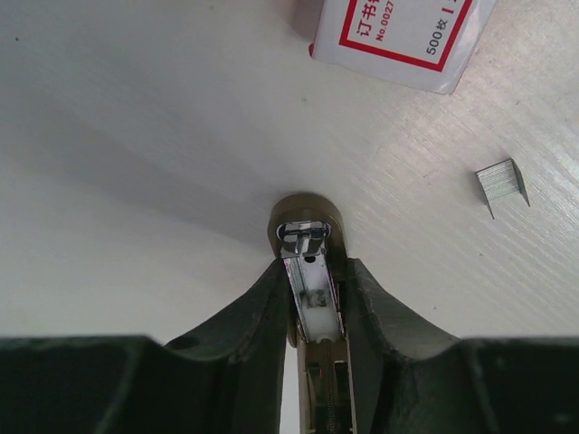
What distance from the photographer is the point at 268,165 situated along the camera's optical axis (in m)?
0.133

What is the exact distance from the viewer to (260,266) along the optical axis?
165mm

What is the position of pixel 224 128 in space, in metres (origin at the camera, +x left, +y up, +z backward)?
(0.020, 0.028, -0.125)

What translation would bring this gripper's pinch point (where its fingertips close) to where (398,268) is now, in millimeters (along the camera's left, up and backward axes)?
(-35, -3, -11)

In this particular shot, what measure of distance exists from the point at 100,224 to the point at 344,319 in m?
0.100

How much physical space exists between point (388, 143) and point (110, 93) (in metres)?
0.086

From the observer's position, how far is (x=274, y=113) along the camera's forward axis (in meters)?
0.120

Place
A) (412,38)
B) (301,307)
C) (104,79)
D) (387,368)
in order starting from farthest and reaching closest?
(301,307), (104,79), (412,38), (387,368)

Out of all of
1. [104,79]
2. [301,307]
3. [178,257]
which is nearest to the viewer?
[104,79]

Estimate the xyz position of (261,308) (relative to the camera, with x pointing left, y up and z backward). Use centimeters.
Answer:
(0.7, -2.2, -9.3)

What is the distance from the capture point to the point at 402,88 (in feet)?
0.365

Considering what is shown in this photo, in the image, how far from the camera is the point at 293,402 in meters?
0.235

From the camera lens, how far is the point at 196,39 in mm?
108

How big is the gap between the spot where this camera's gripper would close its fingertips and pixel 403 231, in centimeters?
3.5

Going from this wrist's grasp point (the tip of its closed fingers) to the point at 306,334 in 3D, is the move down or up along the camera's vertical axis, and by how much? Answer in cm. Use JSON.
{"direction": "down", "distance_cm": 2.5}

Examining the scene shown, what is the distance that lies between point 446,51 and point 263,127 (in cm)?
5.7

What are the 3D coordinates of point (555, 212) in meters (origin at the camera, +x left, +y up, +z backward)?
(-0.098, 0.002, -0.135)

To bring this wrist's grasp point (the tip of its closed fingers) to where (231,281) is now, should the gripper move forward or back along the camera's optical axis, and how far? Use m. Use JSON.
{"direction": "forward", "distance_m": 0.025}

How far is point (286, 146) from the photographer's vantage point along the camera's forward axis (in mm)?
127

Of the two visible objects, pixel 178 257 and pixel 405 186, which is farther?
pixel 178 257

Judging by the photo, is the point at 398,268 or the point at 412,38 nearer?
the point at 412,38

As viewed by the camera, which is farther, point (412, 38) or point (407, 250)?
point (407, 250)

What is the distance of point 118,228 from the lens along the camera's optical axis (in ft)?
0.514

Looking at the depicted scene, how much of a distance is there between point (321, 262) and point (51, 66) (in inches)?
3.94

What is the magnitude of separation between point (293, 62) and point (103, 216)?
94 mm

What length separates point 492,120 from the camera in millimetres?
115
